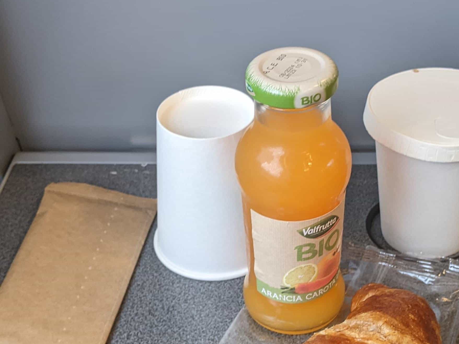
**Question:** longest dimension the green and white bottle cap
**Answer:** Approx. 42 mm.

**Question:** If I set the white paper cup located at (202, 183) beside the glass juice bottle, which one is bigger?
**Answer:** The glass juice bottle.

**Question:** Quick one: is the glass juice bottle under 40 mm wide? Return a boolean.
**Answer:** False

**Question:** How far is the white paper cup located at (202, 183) from me, looking through this camera?
**Answer:** Approx. 504 mm.

**Question:** I need to know which of the green and white bottle cap and the white plastic lid is farther from the camera.
**Answer:** The white plastic lid.

